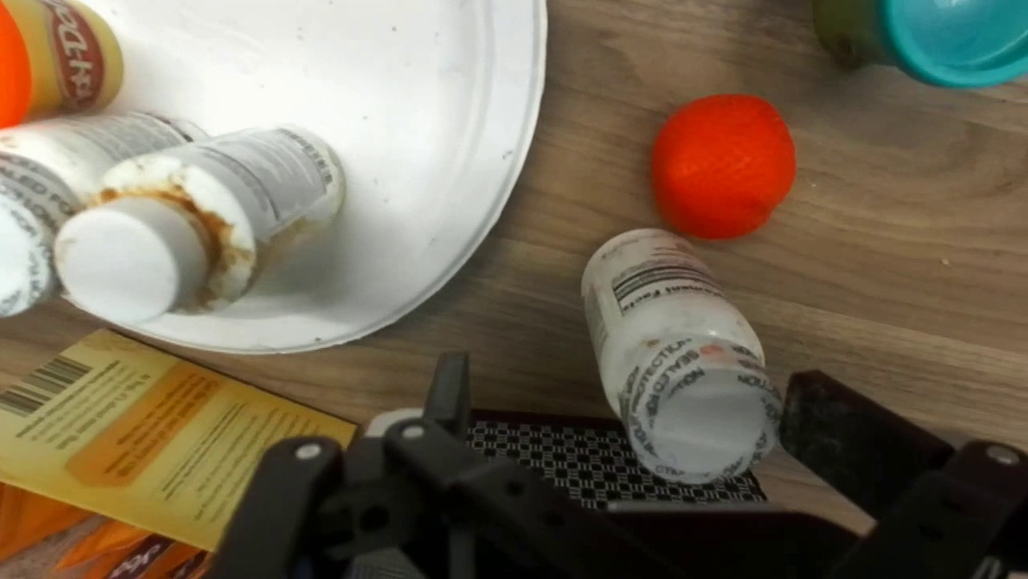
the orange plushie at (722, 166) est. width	0.043 m
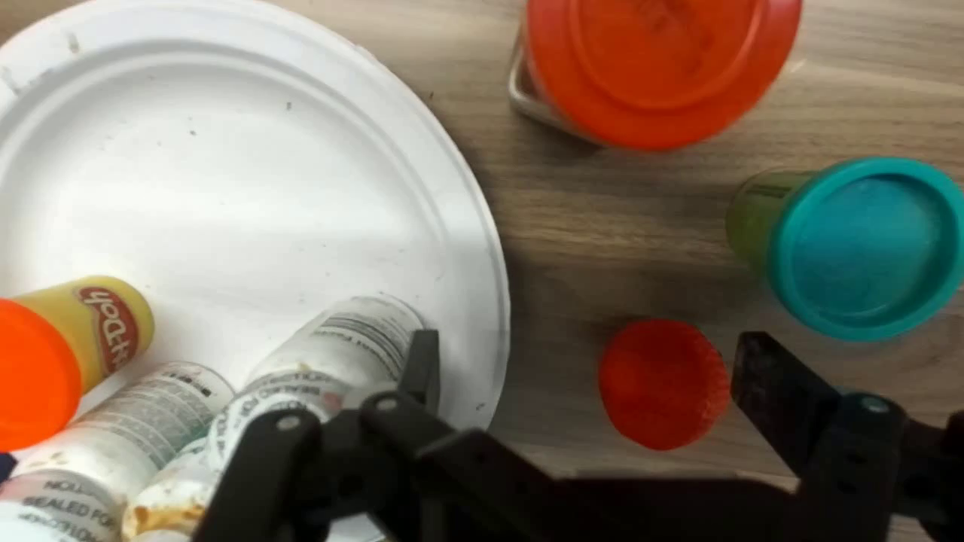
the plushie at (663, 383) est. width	0.043 m
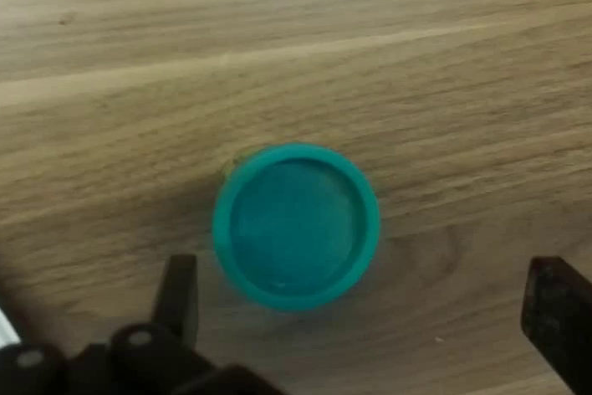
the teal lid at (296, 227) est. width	0.051 m
